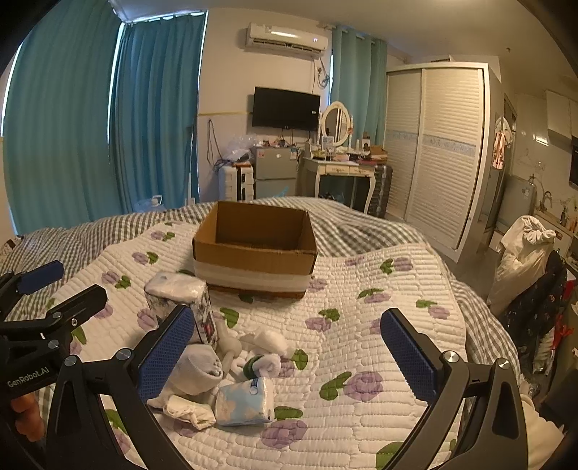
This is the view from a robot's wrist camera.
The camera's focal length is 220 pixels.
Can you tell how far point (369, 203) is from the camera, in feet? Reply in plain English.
Looking through the camera, point (369, 203) is about 8.0 feet away.
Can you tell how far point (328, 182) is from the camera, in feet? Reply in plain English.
Looking through the camera, point (328, 182) is about 8.0 feet away.
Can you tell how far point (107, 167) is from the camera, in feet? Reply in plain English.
Looking through the camera, point (107, 167) is about 4.9 feet away.
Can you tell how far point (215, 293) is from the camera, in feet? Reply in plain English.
Looking through the camera, point (215, 293) is about 1.3 feet away.
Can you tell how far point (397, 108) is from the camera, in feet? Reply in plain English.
Looking through the camera, point (397, 108) is about 7.1 feet away.
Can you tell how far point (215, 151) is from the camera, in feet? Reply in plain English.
Looking through the camera, point (215, 151) is about 6.6 feet away.
